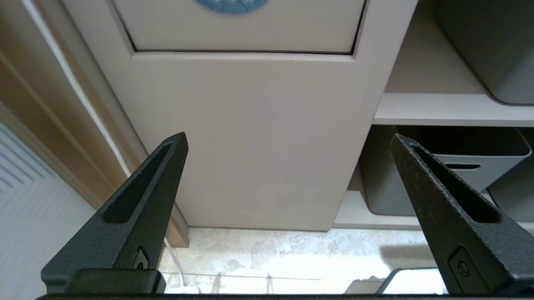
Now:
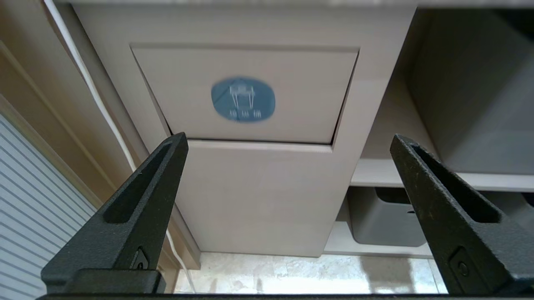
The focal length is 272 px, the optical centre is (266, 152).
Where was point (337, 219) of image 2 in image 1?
[349, 186]
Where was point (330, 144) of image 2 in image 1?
[351, 54]
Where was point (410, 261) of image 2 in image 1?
hidden
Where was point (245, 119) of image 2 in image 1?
[232, 9]
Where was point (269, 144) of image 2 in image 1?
[267, 56]
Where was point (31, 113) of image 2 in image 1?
out of view
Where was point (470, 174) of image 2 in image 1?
[530, 108]
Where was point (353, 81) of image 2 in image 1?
out of view
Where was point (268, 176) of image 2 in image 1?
[266, 110]
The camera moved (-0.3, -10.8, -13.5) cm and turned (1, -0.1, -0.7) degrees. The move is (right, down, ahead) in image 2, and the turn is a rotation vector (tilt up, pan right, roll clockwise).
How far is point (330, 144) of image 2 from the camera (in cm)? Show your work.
Match in image 1: (351, 54)
Lens distortion: small
Without the rotation = (351, 54) rotated by (-1, 0.1, 0.7) degrees = (352, 60)
Shift in y = 60 - 144 = -84 px
Pixels from centre = 60 - 152 = -92 px
Depth = (focal length × move down - pixels from centre × move ahead) / shift = (272 × (-10.8) - (-92) × (-13.5)) / (-84) = (-2937.6 - 1242) / (-84) = -4179.6 / (-84) = 49.8 cm
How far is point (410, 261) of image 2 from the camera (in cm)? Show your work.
Match in image 1: hidden, so can't triangulate
Depth ≈ 88.3 cm
